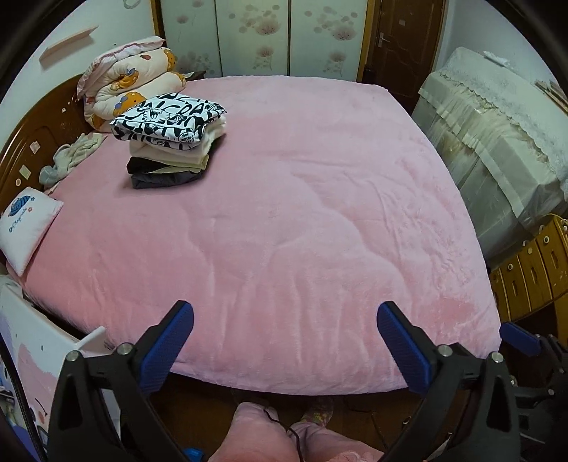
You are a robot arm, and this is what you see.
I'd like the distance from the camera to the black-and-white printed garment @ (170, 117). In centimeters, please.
53.4 centimetres

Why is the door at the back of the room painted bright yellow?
It isn't; the door is dark brown.

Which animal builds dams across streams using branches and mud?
The beaver.

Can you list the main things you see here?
There's a bed with a pillow, a rolled quilt, a stack of folded fabric, a piece of furniture draped in cloth, a door and some patterned panels.

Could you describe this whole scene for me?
This is a bedroom seen from above the foot of a large bed with a pink cover. Folded fabric and a rolled quilt sit on the bed, with a cloth-draped piece of furniture to the right and a dark door at the back. Someone's pink-clad legs and the gripper's dark jaws with blue pads show at the bottom.

